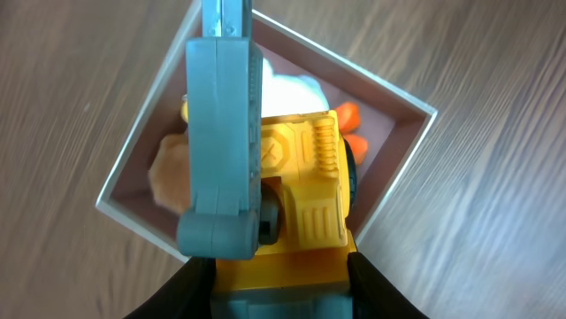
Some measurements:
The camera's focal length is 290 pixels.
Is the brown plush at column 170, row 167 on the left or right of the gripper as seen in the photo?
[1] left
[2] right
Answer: [1]
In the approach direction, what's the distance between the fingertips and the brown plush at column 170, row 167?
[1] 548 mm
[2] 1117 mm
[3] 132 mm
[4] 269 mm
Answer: [3]
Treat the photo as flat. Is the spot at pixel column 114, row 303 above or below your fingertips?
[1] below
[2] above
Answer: [1]
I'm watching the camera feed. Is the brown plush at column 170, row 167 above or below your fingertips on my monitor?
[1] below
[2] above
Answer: [2]
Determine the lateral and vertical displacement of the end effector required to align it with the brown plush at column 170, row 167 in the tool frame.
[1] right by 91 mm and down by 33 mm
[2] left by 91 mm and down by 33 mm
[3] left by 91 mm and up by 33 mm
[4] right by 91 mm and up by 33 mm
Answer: [2]
